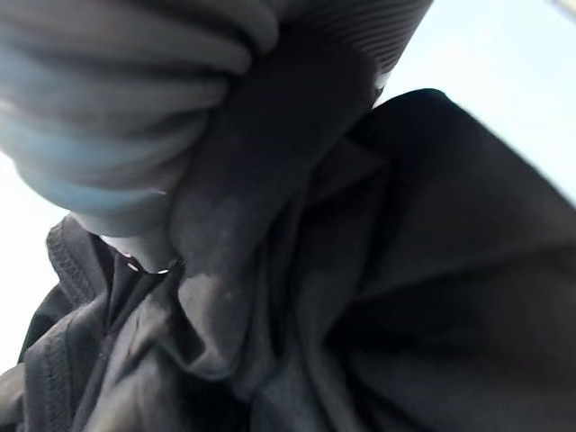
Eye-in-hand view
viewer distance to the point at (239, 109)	2.5 inches
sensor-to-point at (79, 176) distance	3.0 inches
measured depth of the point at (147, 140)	2.6 inches
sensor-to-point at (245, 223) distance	2.9 inches
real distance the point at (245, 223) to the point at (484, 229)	2.5 inches
